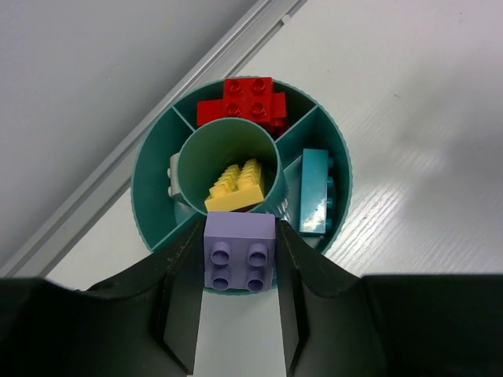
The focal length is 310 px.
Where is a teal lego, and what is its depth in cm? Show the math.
Position in the image: (315, 223)
Edges: (315, 234), (319, 149)
Span in pixels = sqrt((319 - 315)^2 + (234 - 149)^2) = 85 px
Real span: about 6.4 cm
Depth = focal length * real span / span in pixels = 310 * 6.4 / 85 = 23.3 cm
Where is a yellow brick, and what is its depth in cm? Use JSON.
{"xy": [245, 192], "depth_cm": 16.8}
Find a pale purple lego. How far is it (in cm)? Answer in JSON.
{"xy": [240, 239], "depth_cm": 13.1}
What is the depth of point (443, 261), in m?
0.255
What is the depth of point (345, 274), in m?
0.081
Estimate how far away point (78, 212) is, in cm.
34.1
